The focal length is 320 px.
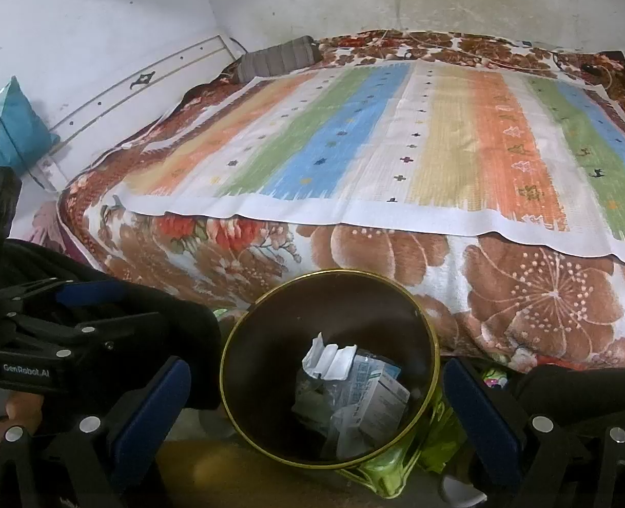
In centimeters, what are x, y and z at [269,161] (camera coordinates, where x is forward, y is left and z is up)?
(56.4, 7.9, 17.2)

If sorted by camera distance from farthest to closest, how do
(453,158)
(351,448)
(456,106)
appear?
(456,106) > (453,158) > (351,448)

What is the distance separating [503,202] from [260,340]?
1.223 feet

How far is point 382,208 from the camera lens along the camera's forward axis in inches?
15.15

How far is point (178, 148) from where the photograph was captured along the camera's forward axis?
77.8 cm

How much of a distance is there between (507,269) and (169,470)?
0.459m

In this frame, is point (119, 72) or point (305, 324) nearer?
point (305, 324)

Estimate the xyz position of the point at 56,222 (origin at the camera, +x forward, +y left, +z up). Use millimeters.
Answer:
(754, 810, 115)

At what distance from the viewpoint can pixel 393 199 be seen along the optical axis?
0.391 meters

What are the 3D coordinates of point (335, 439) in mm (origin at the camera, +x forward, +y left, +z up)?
(393, -32, -263)

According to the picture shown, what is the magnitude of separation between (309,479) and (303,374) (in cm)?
22.9

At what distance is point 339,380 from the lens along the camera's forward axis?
434mm

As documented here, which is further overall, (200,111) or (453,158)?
(200,111)

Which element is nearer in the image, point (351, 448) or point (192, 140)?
point (351, 448)

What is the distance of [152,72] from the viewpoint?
1.135 metres

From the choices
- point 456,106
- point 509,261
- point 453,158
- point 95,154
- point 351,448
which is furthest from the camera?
point 95,154

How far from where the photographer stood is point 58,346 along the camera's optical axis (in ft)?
0.338

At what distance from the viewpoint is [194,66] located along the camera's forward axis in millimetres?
1304

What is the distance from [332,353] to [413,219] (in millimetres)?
237

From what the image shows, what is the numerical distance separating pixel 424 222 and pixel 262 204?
0.755 feet

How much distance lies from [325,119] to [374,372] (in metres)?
0.531

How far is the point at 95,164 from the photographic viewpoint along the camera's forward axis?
2.873 feet

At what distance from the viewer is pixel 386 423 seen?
390mm
